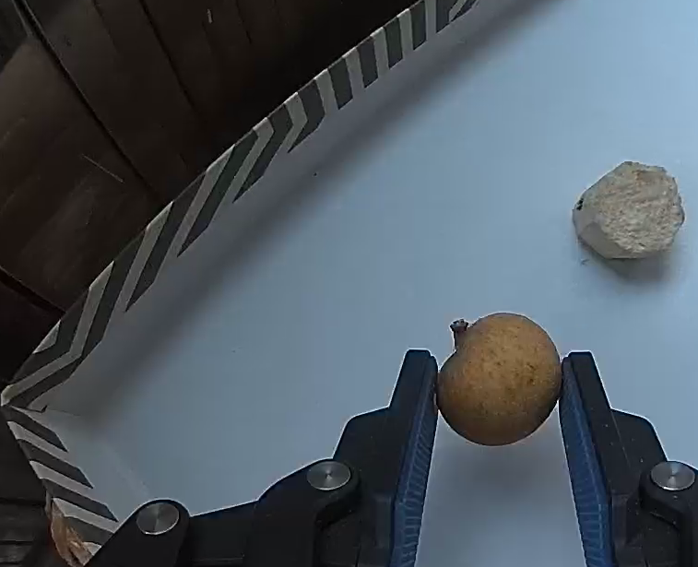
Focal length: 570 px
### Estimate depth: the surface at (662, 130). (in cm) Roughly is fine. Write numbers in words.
seventeen centimetres

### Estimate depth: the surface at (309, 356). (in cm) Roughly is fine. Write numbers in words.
sixteen centimetres

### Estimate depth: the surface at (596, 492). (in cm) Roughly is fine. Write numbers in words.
eight centimetres

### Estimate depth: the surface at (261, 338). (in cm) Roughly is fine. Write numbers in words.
seventeen centimetres

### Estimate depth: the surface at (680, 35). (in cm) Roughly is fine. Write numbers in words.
nineteen centimetres

